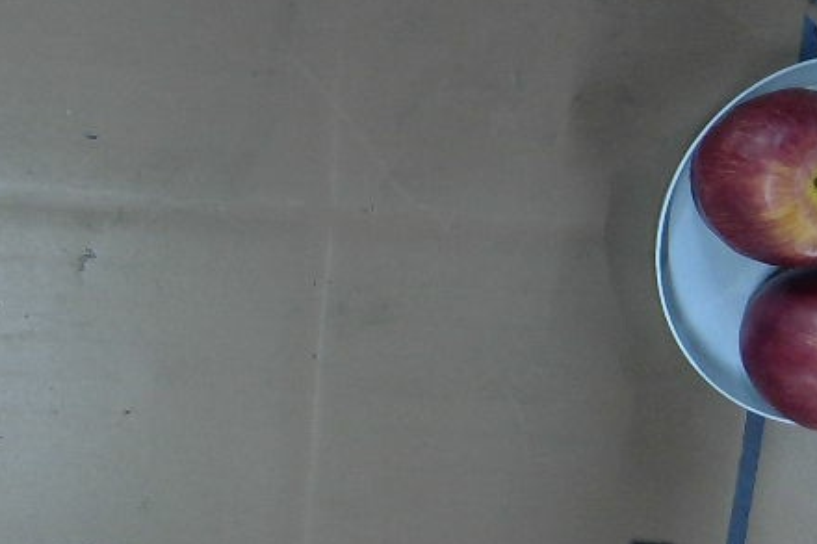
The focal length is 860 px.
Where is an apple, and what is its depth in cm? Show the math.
Pixel: (786, 173)
Edge pixels: (787, 90), (787, 266)
Span in the image = 266 - 90 = 176 px
True span ≈ 7.8 cm
Distance from the camera = focal length * true span / span in the image = 860 * 7.8 / 176 = 38.1 cm
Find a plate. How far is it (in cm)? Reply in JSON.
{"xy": [708, 283], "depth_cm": 43.7}
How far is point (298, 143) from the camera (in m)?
0.43
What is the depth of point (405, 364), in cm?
44.5
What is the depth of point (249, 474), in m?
0.45
